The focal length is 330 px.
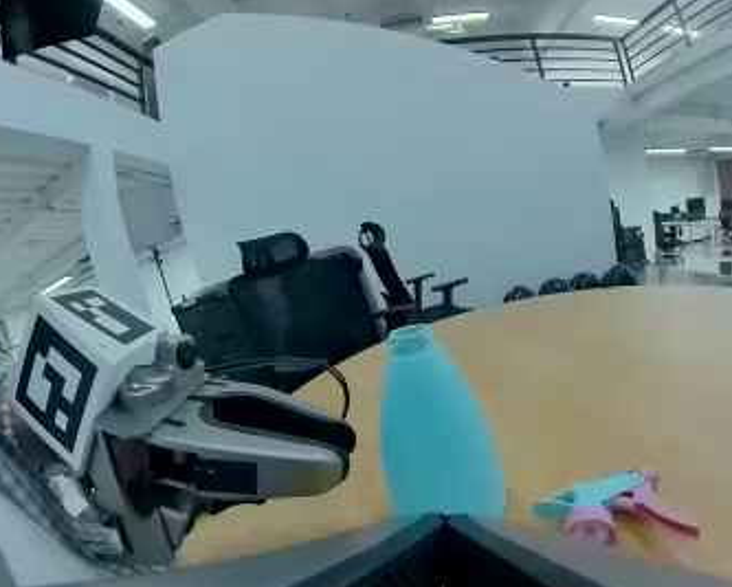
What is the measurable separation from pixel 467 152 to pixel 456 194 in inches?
13.89

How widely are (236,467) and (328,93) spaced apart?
107.52 inches

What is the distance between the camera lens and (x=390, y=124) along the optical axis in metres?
2.400

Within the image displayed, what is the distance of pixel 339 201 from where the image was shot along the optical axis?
2.390 metres

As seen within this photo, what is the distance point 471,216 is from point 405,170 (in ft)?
1.959

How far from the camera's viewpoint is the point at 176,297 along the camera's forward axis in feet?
7.863

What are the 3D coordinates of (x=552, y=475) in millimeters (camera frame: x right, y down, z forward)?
(125, 123, 180)

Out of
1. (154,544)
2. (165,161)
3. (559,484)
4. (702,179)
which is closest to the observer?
(154,544)

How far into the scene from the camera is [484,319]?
595 millimetres

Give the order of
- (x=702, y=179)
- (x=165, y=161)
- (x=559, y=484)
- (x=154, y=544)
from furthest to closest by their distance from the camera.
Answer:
1. (x=702, y=179)
2. (x=165, y=161)
3. (x=559, y=484)
4. (x=154, y=544)

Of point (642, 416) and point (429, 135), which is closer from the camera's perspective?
point (642, 416)

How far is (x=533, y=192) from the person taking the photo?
2490mm

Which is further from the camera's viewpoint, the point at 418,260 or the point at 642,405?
the point at 418,260

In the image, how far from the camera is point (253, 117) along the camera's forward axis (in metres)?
2.354

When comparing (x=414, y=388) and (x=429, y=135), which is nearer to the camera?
(x=414, y=388)

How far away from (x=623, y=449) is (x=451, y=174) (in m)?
2.516

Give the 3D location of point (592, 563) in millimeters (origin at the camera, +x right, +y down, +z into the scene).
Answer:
(50, 61, 48)

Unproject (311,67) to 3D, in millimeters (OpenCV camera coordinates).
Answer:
(-458, -1686, 2365)

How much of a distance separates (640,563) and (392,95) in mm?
2822

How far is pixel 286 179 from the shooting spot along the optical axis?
2.374m

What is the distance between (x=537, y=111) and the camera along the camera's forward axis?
249.5 centimetres

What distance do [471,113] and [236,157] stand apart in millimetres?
1767

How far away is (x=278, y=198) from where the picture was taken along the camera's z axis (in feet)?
7.793
